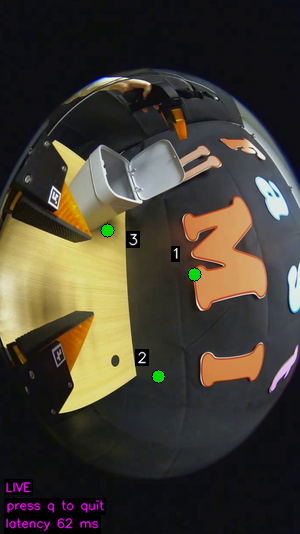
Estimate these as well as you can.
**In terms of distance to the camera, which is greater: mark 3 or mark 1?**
It's mark 3.

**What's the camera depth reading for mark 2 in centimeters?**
The camera is 53.7 cm from mark 2.

